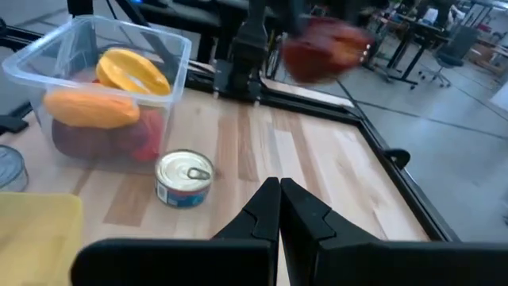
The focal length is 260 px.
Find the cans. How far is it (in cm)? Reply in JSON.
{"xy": [184, 179], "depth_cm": 36.6}
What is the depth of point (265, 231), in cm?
6.3
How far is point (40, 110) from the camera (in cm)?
31.6
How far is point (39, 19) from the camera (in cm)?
248.2
